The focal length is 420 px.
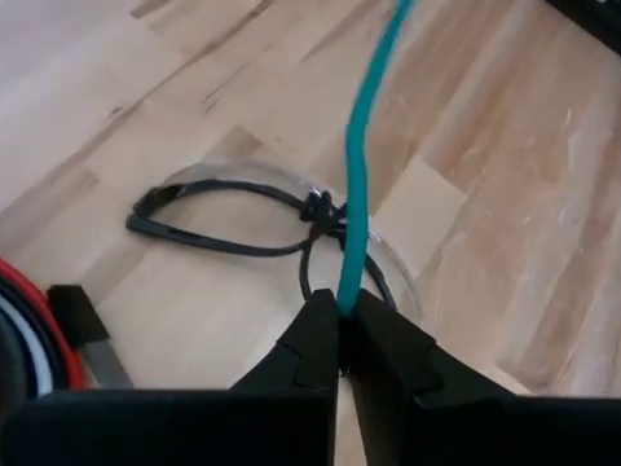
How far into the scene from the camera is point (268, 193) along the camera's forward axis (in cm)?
20.9

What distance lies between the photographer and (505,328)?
0.733 ft

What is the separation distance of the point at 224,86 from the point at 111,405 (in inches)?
8.57

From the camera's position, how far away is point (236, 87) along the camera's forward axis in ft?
0.752

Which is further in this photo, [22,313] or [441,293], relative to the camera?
[441,293]

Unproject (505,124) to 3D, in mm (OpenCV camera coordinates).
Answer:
(129, -72, 283)

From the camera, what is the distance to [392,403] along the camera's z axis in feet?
0.208

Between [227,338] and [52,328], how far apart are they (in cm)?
6.7

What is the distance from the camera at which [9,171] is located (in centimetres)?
17.7

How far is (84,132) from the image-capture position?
19.3 centimetres

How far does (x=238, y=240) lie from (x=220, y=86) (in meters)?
0.090

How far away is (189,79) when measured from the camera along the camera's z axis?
0.729 feet

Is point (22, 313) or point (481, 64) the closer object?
point (22, 313)

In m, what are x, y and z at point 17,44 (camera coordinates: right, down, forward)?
(-0.145, -0.093, 0.200)

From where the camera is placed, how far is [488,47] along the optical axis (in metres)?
0.309

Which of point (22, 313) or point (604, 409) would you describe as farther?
point (22, 313)

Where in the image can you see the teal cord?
(360, 144)

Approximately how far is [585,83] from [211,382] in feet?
1.131
